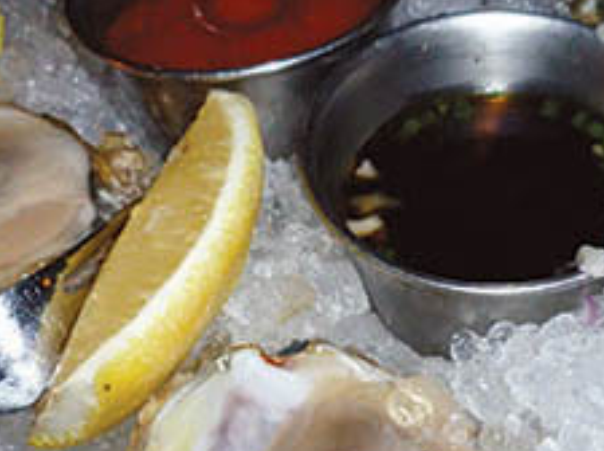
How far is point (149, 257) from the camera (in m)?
0.175
